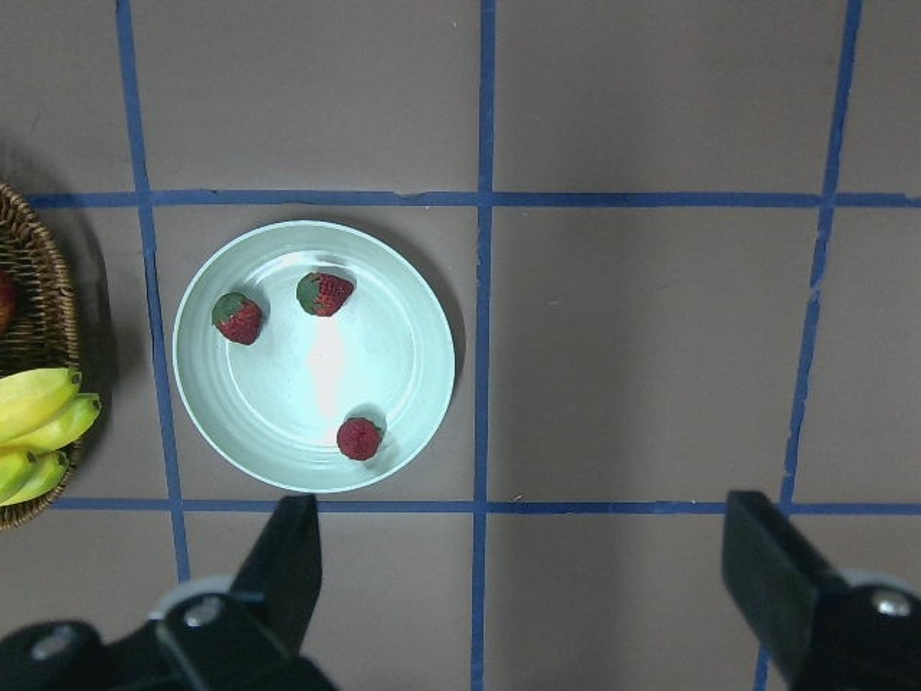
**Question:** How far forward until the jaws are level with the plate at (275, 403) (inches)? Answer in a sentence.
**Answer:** The fingertips would come level with the plate at (275, 403) after a forward move of 13 in.

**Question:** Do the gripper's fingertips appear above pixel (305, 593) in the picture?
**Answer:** Yes.

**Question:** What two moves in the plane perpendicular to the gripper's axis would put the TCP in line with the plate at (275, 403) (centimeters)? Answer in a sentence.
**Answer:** Aligning the claw with the plate at (275, 403) in the tool frame takes 16 cm left and 7 cm down.

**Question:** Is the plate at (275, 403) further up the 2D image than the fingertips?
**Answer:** Yes.

